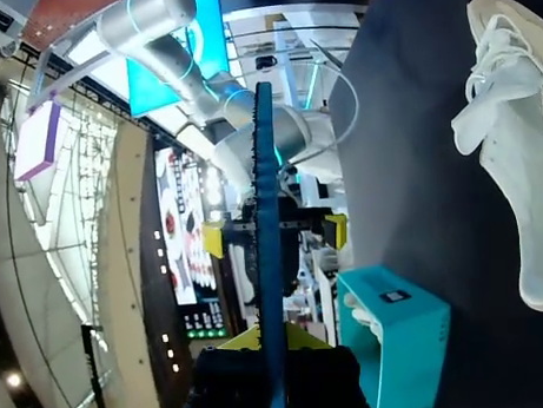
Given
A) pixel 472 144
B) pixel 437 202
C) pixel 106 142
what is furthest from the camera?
pixel 106 142

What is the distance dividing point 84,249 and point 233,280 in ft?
13.304

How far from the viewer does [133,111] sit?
1277mm

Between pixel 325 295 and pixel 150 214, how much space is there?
5245 mm

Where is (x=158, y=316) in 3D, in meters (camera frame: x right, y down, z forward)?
(-2.837, 2.715, 5.265)

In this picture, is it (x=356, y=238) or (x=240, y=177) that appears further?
(x=356, y=238)

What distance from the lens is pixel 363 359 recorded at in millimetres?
626

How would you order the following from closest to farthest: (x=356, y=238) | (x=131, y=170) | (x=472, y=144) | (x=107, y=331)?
(x=472, y=144), (x=356, y=238), (x=107, y=331), (x=131, y=170)

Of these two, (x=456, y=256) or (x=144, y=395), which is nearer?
(x=456, y=256)

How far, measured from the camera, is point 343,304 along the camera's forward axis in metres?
0.670

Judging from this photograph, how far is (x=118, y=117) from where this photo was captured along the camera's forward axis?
16.064ft

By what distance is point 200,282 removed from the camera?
6361mm

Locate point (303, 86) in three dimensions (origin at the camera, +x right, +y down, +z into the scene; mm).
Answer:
(576, -2215, 4301)

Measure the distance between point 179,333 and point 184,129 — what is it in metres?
5.205

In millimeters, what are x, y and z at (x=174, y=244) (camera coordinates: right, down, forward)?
(-2605, 1052, 6296)

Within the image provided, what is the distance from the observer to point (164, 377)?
4.598m

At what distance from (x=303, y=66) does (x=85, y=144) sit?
177.65 inches

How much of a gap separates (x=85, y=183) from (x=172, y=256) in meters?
3.112

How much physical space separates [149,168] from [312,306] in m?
5.418

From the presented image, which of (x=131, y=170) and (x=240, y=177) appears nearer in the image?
(x=240, y=177)

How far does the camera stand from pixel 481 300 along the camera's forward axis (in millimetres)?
242

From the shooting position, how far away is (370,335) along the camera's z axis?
665 millimetres

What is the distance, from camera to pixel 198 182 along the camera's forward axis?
6.405 meters
